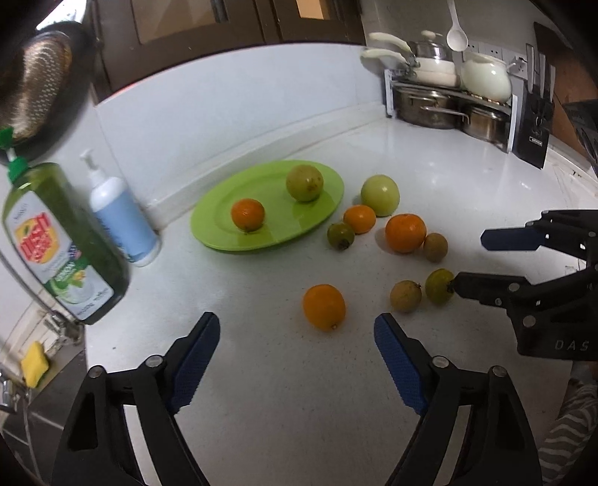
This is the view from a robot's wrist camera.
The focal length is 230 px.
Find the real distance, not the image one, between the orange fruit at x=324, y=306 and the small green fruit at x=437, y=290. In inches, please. 3.7
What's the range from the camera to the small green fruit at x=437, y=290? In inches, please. 6.2
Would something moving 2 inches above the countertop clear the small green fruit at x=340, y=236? yep
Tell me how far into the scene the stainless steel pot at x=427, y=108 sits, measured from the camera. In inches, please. 17.3
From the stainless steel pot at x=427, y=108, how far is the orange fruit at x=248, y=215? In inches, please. 21.7
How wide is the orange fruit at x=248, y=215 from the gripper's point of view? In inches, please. 1.6
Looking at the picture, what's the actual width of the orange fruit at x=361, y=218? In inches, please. 1.3
